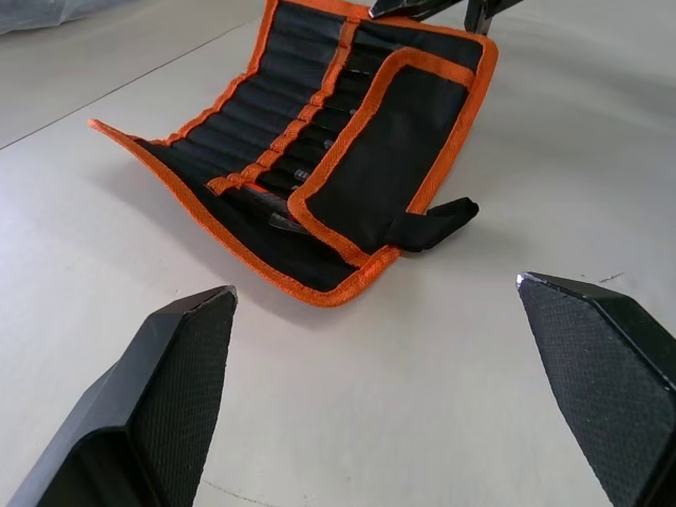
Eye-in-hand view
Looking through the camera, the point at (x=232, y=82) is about 27.8 cm away.
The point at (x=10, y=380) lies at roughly 14.4 cm from the camera.
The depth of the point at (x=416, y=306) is 18.3 cm.
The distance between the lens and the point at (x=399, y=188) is 22.7 cm.
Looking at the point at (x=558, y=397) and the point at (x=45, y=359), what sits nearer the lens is the point at (x=558, y=397).
